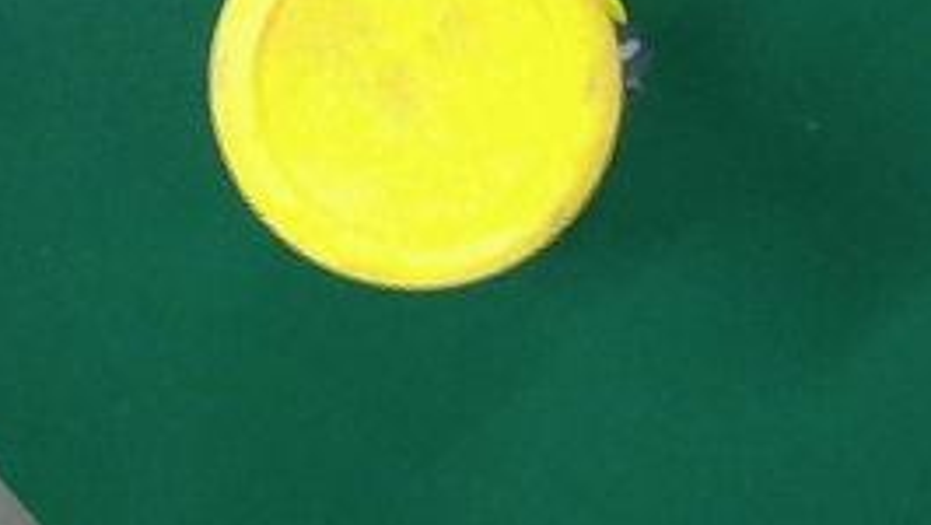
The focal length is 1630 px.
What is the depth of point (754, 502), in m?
0.23
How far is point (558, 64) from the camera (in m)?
0.17
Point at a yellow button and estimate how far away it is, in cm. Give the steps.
Position in the image: (418, 68)
Edge pixels: (211, 84), (621, 84)
Span in the image = 621 − 211 = 410 px
Actual span ≈ 4.4 cm
Depth = focal length × actual span / span in the image = 1630 × 4.4 / 410 = 17.5 cm
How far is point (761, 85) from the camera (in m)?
0.23
